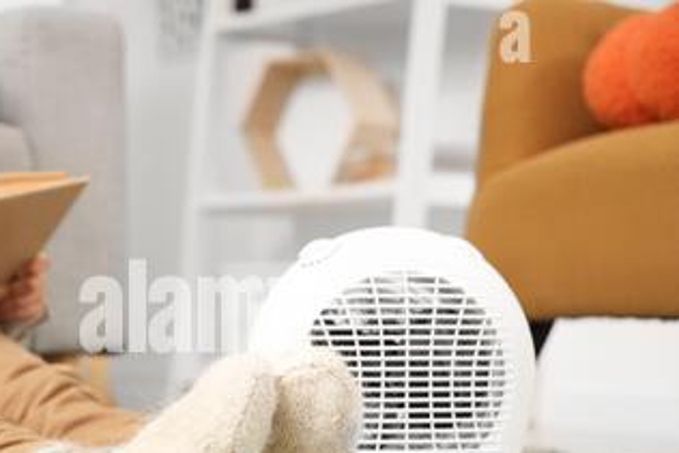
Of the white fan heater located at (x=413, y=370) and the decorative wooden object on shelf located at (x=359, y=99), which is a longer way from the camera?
the decorative wooden object on shelf
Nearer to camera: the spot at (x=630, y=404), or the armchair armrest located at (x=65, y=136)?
the armchair armrest located at (x=65, y=136)
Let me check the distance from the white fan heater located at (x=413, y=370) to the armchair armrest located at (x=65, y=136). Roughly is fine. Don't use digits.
one hundred centimetres
